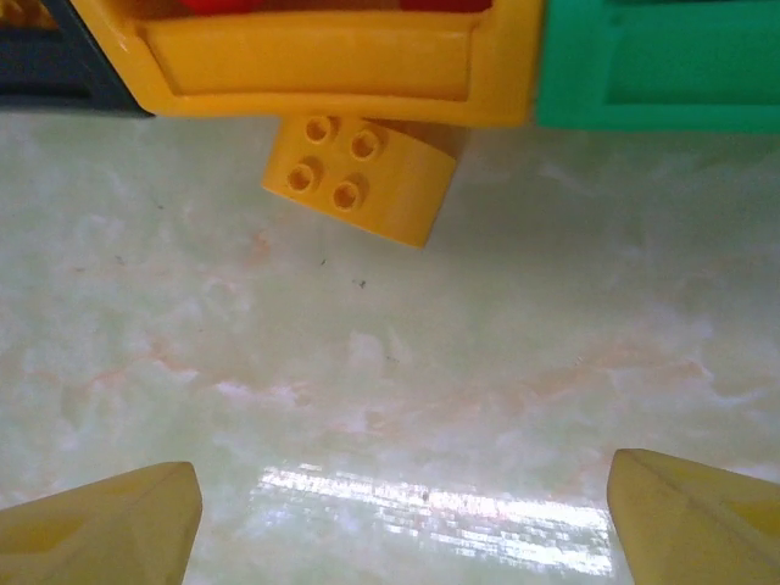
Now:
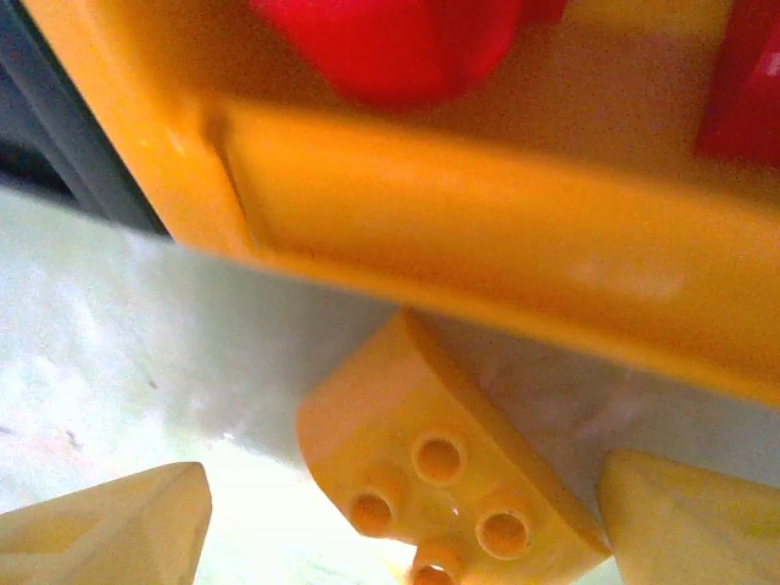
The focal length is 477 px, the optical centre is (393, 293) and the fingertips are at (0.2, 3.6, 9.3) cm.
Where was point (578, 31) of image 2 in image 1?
out of view
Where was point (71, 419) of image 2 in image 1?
[117, 248]
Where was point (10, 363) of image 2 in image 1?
[77, 226]
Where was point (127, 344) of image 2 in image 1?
[141, 187]
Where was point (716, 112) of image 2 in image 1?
out of view
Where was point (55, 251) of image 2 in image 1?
[93, 145]
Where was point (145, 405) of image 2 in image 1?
[158, 221]
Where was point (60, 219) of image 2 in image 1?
[94, 124]
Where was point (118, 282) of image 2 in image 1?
[130, 150]
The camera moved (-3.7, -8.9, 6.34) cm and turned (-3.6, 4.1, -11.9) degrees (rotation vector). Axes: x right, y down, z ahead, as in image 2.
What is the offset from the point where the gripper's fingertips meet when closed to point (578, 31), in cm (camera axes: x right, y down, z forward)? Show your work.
Match in image 1: out of view, so can't triangulate
Depth: about 8.3 cm
Right of the camera = (x - centre x) * depth / focal length = (578 - 393) * 8.3 / 477 = 3.2 cm
Down from the camera = (y - centre y) * depth / focal length = (31 - 293) * 8.3 / 477 = -4.6 cm
Offset = (right, down, depth) - fingertips = (3.2, -4.6, 8.3) - (0.2, 3.6, 9.3) = (3.0, -8.2, -1.0) cm
Between the fingers? no
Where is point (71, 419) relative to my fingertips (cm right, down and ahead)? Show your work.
Match in image 1: (117, 248)
Lens distortion: small
Without the rotation = (117, 248) rotated by (3.6, -4.1, 11.9) degrees = (86, 152)
Parallax in y = 152 - 419 = -267 px
Pixels from centre = 152 - 293 = -141 px
Depth = (focal length * move down - pixels from centre * move ahead) / parallax = (477 * (-8.9) - (-141) * 6.34) / (-267) = (-4245.3 - (-893.94)) / (-267) = -3351.36 / (-267) = 12.6 cm
Right of the camera = (x - centre x) * depth / focal length = (71 - 393) * 12.6 / 477 = -8.5 cm
Down from the camera = (y - centre y) * depth / focal length = (419 - 293) * 12.6 / 477 = 3.3 cm
Offset = (right, down, depth) - fingertips = (-8.5, 3.3, 12.6) - (0.2, 3.6, 9.3) = (-8.7, -0.3, 3.3) cm
Between the fingers? no
